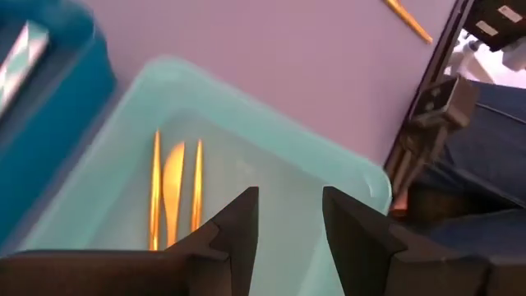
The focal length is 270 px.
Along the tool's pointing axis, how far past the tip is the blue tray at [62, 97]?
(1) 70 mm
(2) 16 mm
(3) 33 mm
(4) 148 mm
1
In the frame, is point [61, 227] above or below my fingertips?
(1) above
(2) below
2
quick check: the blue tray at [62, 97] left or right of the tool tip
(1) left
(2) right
1
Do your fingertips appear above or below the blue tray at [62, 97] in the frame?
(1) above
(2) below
2
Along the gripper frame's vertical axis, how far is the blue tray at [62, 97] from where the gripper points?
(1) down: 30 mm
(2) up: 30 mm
2
